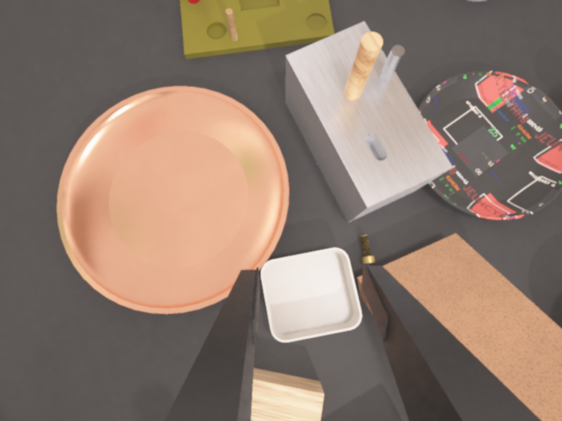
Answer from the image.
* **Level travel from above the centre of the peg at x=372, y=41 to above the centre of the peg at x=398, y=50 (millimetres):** 31
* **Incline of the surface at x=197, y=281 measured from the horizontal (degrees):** 21
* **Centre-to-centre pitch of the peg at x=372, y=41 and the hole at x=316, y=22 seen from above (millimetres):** 131
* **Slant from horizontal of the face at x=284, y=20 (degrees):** 0
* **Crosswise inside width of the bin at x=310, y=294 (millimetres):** 70
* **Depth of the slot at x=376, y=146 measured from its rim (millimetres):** 15
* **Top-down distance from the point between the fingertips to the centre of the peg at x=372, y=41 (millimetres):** 159
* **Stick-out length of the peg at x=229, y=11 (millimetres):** 38
